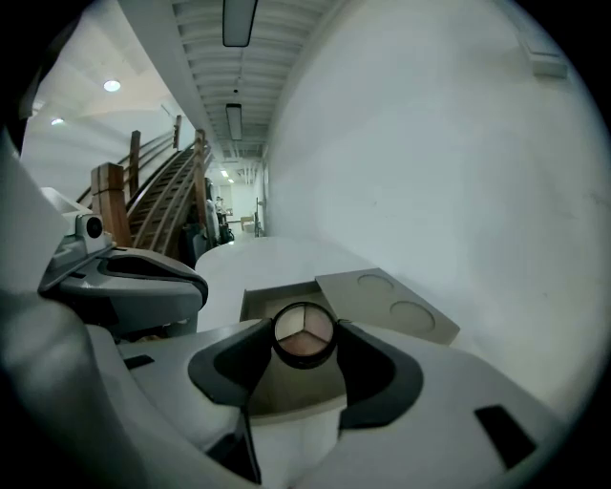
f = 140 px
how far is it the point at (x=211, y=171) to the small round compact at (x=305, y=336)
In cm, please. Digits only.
500.5
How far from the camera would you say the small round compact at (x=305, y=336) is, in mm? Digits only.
90
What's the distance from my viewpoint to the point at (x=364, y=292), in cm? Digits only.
27.0
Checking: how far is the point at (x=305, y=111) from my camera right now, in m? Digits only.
0.891
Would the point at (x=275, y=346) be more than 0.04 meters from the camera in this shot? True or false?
true
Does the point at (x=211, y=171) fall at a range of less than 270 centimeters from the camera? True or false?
false
